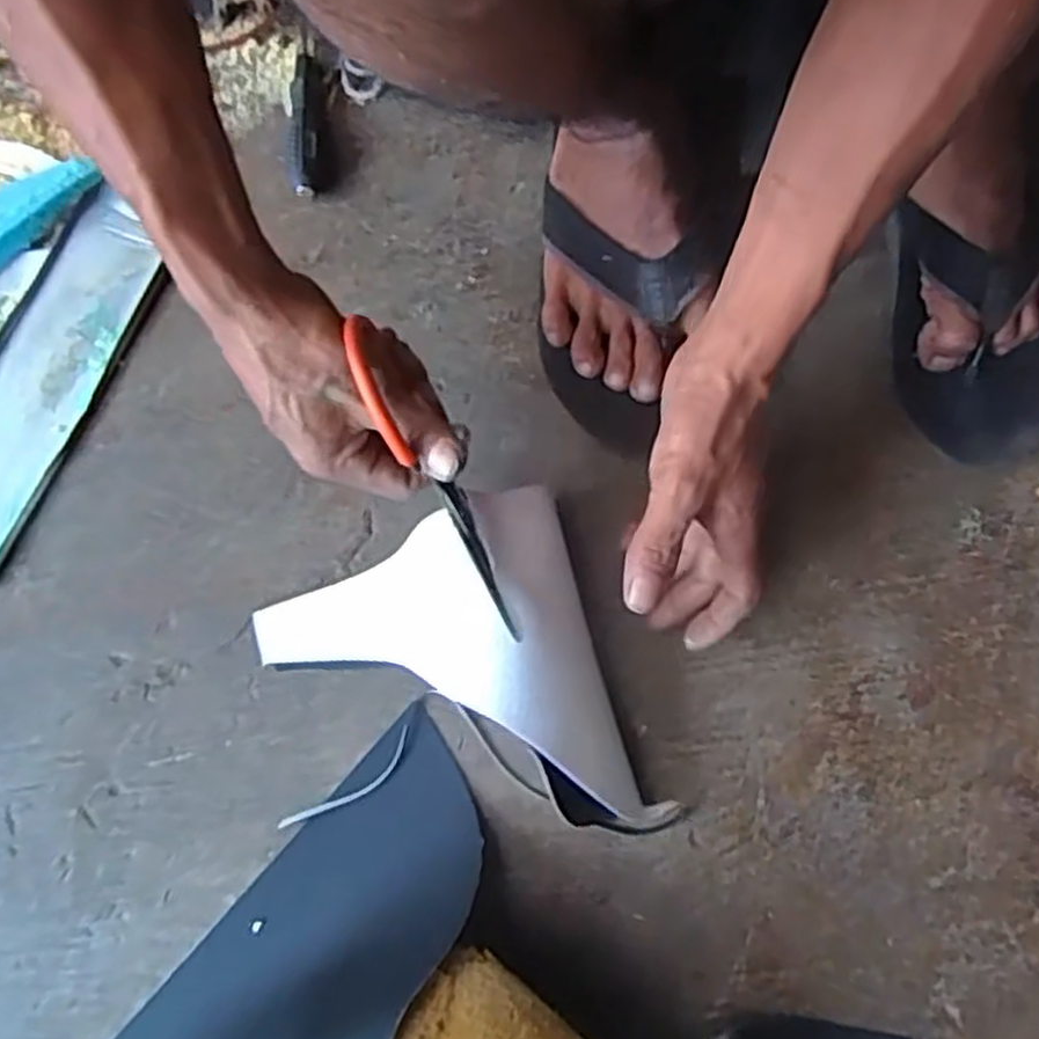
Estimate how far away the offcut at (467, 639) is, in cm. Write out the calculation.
Edge pixels: (480, 492), (622, 832)
Physical size ≈ 19.6 cm
Size in the image = sqrt((622 - 480)^2 + (832 - 492)^2) = 368 px
Focal length ≈ 870 px
Depth = focal length * physical size / size in the image = 870 * 19.6 / 368 = 46.3 cm
